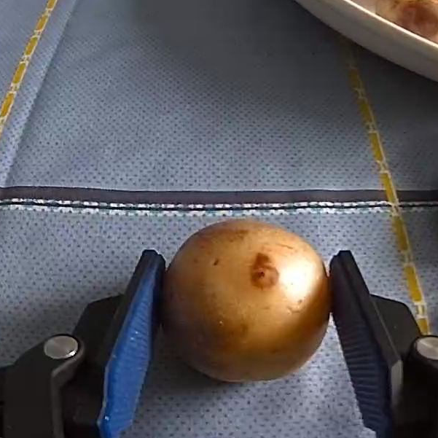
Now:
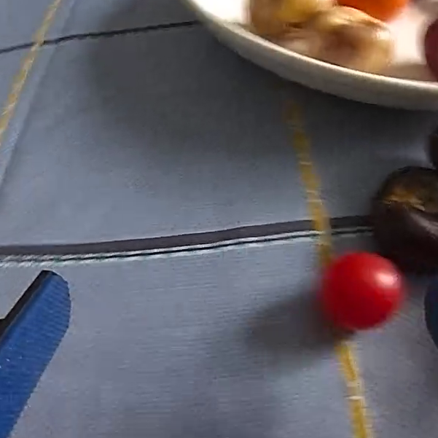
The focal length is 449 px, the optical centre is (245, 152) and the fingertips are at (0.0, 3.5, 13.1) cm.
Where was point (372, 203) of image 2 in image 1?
out of view
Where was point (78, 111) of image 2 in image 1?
[117, 46]
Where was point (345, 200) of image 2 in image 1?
[411, 174]
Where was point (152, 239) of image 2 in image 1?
[216, 193]
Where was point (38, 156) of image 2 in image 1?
[73, 89]
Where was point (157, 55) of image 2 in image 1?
out of view
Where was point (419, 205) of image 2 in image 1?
out of view
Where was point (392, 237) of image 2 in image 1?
out of view
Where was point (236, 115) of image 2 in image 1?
[295, 73]
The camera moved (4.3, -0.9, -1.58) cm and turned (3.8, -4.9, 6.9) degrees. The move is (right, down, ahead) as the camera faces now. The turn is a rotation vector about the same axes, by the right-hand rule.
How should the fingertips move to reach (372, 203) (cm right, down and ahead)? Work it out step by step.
In image 1: out of view, so can't triangulate
Depth by eye ≈ 17.2 cm
Right of the camera = (x - centre x) × depth / focal length = (372 - 245) × 17.2 / 449 = 4.9 cm
Down from the camera = (y - centre y) × depth / focal length = (203 - 152) × 17.2 / 449 = 2.0 cm
From the fingertips = (right, down, depth) - fingertips = (4.9, 2.0, 17.2) - (0.0, 3.5, 13.1) = (4.9, -1.5, 4.1) cm
Would the fingertips close on that exact spot? no
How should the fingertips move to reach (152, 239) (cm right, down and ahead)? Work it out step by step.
In image 1: (216, 193)
Lens distortion: small
With the camera's turn undone = (216, 193) rotated by (-3.8, 4.9, -6.9) degrees = (261, 224)
Disparity in x = 261 - 152 = 109 px
Pixels from centre = 261 - 245 = 16 px
Depth = (focal length × move right - pixels from centre × move ahead) / disparity = (449 × 4.3 - 16 × (-1.58)) / 109 = (1930.7 - (-25.28)) / 109 = 1955.98 / 109 = 17.9 cm
Right of the camera = (x - centre x) × depth / focal length = (152 - 245) × 17.9 / 449 = -3.7 cm
Down from the camera = (y - centre y) × depth / focal length = (239 - 152) × 17.9 / 449 = 3.5 cm
From the fingertips = (right, down, depth) - fingertips = (-3.7, 3.5, 17.9) - (0.0, 3.5, 13.1) = (-3.7, 0.0, 4.8) cm
Would the fingertips close on that exact spot? no
